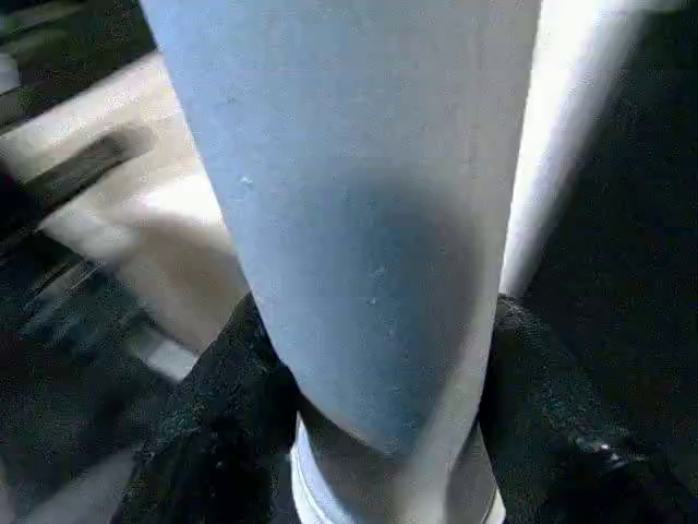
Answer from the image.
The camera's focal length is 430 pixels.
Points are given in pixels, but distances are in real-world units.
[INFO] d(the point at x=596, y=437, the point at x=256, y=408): 5.0 cm
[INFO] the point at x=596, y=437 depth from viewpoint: 5.9 cm
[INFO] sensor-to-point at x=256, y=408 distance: 6.9 cm
